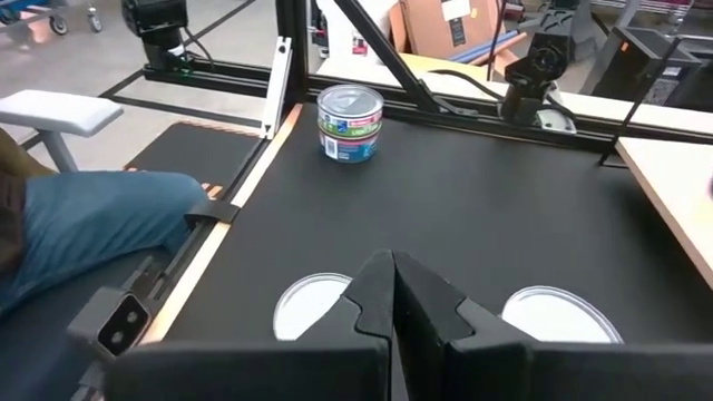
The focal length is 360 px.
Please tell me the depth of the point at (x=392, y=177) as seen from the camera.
48.2 centimetres
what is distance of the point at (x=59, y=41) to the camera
273.8 centimetres
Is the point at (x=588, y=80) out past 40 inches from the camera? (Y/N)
Y
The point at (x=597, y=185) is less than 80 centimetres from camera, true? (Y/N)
Y
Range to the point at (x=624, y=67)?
198.6 centimetres
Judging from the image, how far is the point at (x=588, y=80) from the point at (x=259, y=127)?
205.8 centimetres
